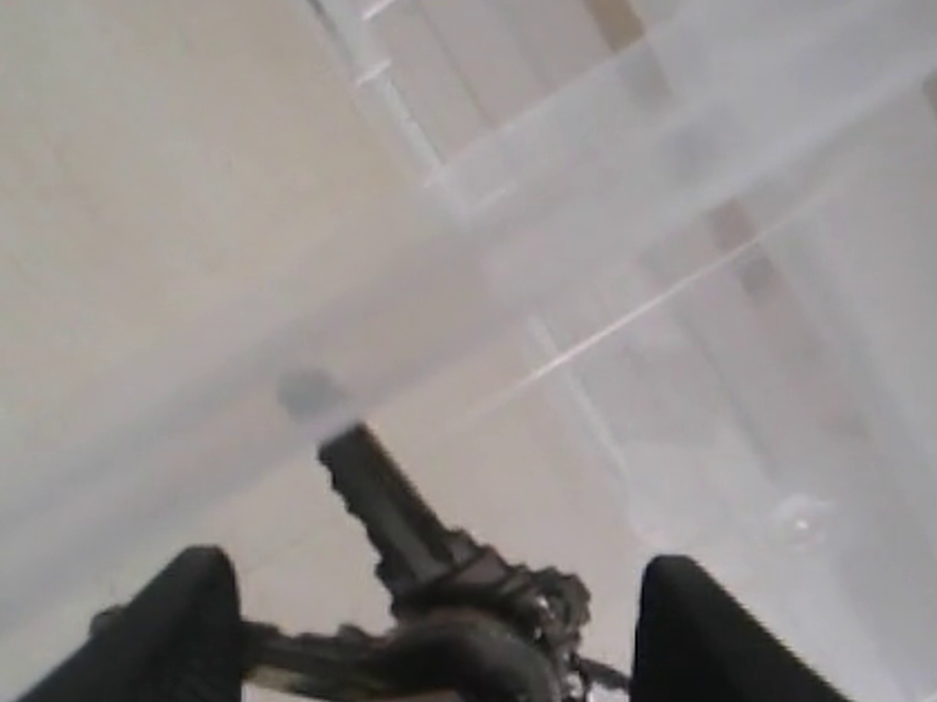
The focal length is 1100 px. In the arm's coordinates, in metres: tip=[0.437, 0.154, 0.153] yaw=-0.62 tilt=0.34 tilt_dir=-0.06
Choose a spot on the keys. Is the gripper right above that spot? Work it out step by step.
Keys: at (455, 662)
Spot straight below the gripper: (427, 606)
Gap right in the picture ≈ 0.002 m
Gap up in the picture ≈ -0.007 m
Picture right, in the arm's axes = (cos(yaw), sin(yaw)) = (cos(-0.62), sin(-0.62)) = (0.814, -0.581)
Picture up, in the arm's axes = (-sin(yaw), cos(yaw)) = (0.581, 0.814)
Move = gap right · picture right + gap up · picture up = 0.002 · (0.814, -0.581) + (-0.007) · (0.581, 0.814) = (-0.002, -0.007) m
Goal = tip + move = (0.437, 0.154) + (-0.002, -0.007) = (0.435, 0.147) m
Distance to move = √((-0.002)² + (-0.007)²) = 0.007 m
Lined up (within 0.02 m)? 0.007 < 0.02, so yes
